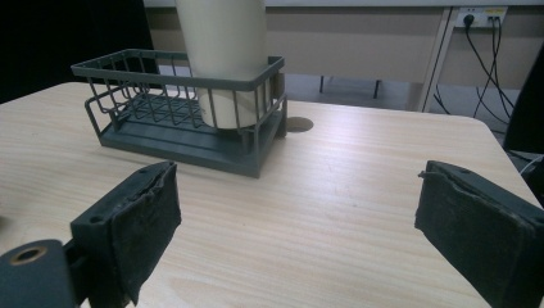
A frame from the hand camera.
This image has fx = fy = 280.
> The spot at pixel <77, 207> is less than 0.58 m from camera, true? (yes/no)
yes
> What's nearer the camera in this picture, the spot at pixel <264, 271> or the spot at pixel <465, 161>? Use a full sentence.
Of the spot at pixel <465, 161> and the spot at pixel <264, 271>, the one nearer the lens is the spot at pixel <264, 271>.
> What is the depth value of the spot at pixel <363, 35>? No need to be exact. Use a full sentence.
The camera sees the spot at pixel <363, 35> at a depth of 1.41 m.
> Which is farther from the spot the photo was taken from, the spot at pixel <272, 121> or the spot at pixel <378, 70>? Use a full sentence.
Given the spot at pixel <272, 121> and the spot at pixel <378, 70>, the farther one from the lens is the spot at pixel <378, 70>.
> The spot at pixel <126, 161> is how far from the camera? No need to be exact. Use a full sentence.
Measured from the camera, the spot at pixel <126, 161> is 0.33 m away.
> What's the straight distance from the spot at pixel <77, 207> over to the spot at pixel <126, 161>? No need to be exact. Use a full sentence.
The Euclidean distance from the spot at pixel <77, 207> to the spot at pixel <126, 161> measures 0.08 m.
